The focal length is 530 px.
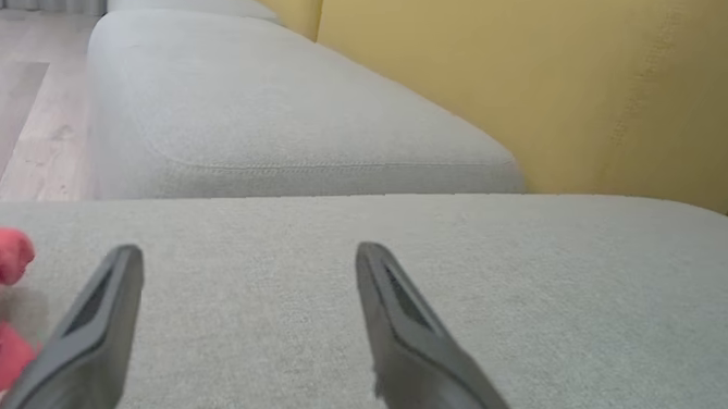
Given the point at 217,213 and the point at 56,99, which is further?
the point at 56,99

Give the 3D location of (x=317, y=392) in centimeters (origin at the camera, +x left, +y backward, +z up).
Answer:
(2.1, -24.4, -8.7)

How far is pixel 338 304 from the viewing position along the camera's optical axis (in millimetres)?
308

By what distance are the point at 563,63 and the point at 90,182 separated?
982mm

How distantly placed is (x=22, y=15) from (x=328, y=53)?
8.291ft

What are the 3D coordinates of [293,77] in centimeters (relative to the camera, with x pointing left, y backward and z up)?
(11.5, -86.9, 20.7)

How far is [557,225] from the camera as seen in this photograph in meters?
0.51

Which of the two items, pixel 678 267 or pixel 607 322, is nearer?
pixel 607 322

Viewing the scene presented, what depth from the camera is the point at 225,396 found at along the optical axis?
8.97 inches

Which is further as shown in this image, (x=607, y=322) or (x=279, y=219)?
(x=279, y=219)

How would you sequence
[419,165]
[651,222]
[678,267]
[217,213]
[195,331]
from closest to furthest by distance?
1. [195,331]
2. [217,213]
3. [678,267]
4. [651,222]
5. [419,165]

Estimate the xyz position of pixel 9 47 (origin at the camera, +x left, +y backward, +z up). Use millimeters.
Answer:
(1555, -2100, 710)

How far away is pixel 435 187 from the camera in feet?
2.41

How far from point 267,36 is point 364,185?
2.182 feet

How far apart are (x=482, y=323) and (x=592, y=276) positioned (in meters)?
0.13

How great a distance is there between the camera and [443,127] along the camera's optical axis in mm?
821

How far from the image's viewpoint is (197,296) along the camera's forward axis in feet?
0.94

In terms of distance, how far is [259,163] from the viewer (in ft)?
2.01

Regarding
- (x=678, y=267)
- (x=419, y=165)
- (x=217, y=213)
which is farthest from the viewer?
(x=419, y=165)

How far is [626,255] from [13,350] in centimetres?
44.0

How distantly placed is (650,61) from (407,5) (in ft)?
1.91

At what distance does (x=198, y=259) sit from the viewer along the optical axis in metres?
0.32

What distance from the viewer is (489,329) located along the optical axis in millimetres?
321
